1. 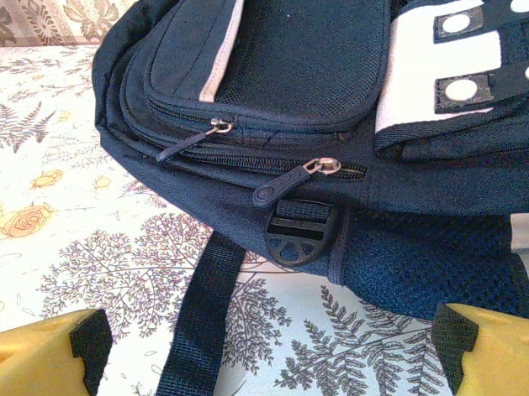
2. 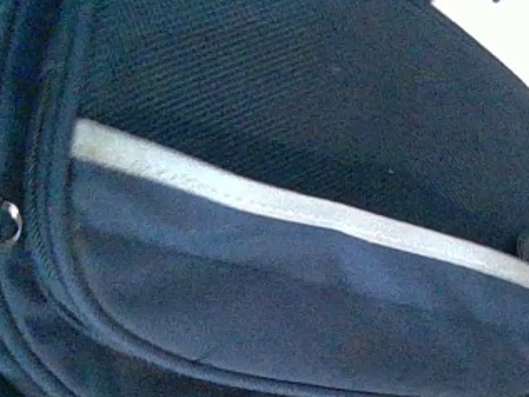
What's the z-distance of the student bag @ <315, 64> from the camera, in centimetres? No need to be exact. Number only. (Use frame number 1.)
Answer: 20
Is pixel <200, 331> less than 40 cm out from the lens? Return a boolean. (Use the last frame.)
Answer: True
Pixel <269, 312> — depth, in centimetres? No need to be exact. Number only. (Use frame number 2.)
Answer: 20
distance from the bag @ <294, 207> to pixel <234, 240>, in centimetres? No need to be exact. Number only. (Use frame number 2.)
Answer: 2
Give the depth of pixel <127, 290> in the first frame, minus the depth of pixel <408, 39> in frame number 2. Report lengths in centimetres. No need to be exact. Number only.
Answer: -7
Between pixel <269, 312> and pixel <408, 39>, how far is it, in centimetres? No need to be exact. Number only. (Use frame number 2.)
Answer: 12
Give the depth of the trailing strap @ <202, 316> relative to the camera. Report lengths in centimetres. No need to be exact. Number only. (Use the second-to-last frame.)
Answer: 16
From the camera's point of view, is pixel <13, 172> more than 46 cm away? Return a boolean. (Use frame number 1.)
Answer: False
